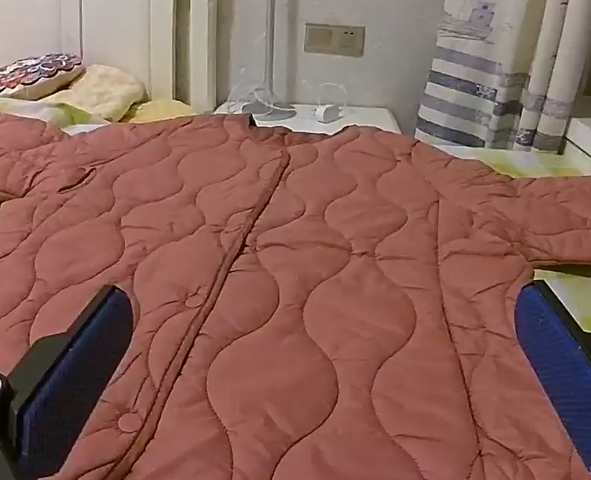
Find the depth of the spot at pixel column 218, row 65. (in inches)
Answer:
51.9 inches
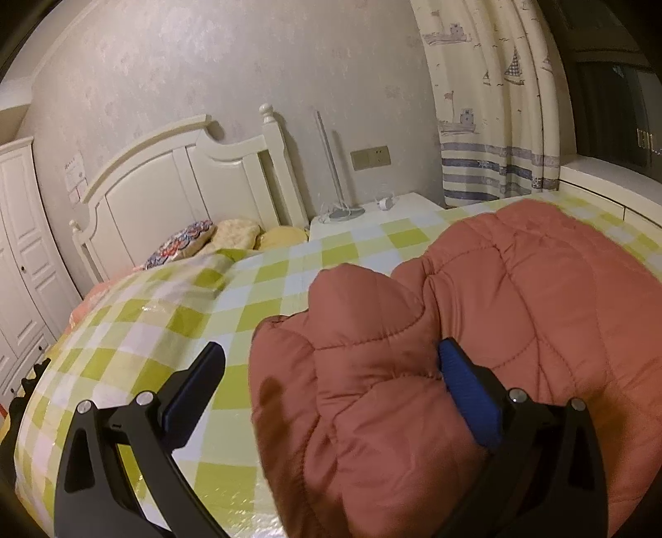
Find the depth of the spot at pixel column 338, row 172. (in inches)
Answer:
43.5 inches
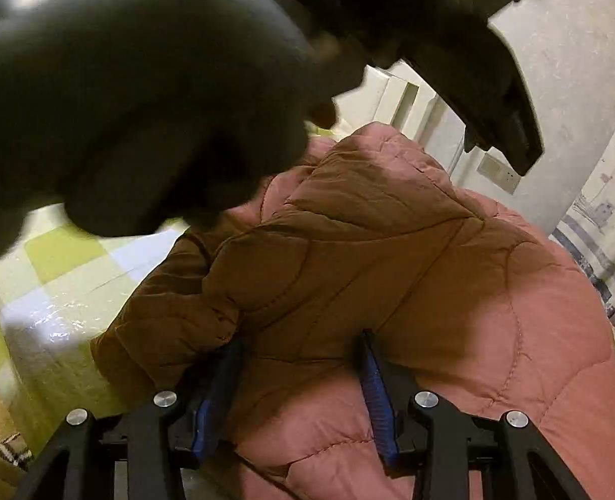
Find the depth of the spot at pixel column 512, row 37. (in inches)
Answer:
31.3 inches
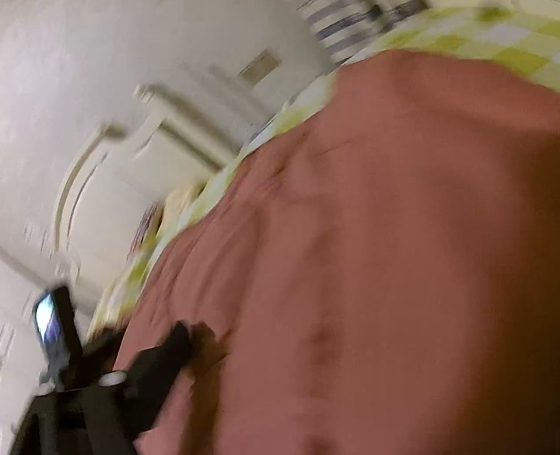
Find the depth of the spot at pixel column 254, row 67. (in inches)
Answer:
39.5 inches
